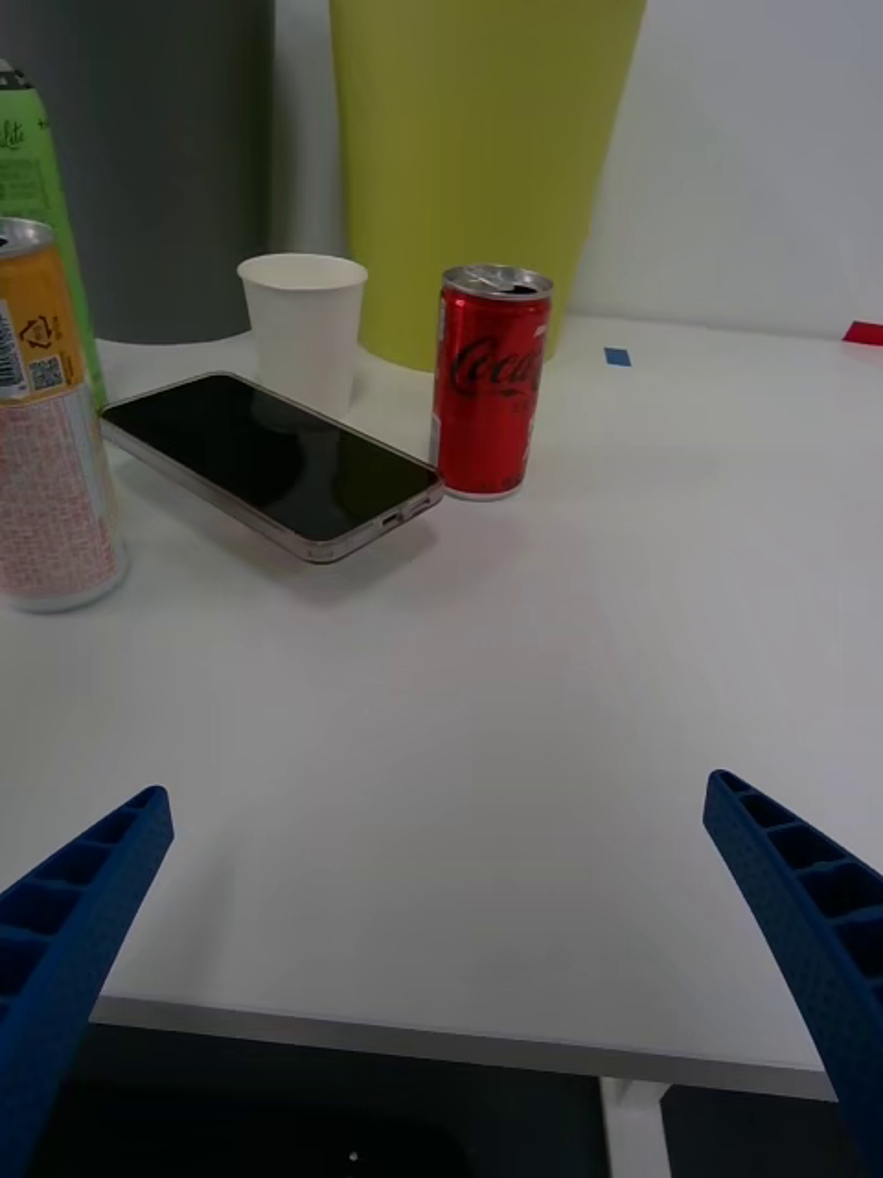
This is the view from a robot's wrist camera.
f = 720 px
How wide is the red can @ column 492, row 383 from the gripper's point of view (centimeters)?
Approximately 5.2 cm
Estimate, in the real 3D scene, the distance from the red can @ column 492, row 383 to the white paper cup @ column 304, row 326. (Unit: centimeters)
Approximately 12.0 cm
Please estimate the real-world length of the red can @ column 492, row 383, taking its longest visible dimension. (Unit: centimeters)
Approximately 11.1 cm
What's the z-distance of the white paper cup from the camera (centimeters)?
Approximately 38.8 cm
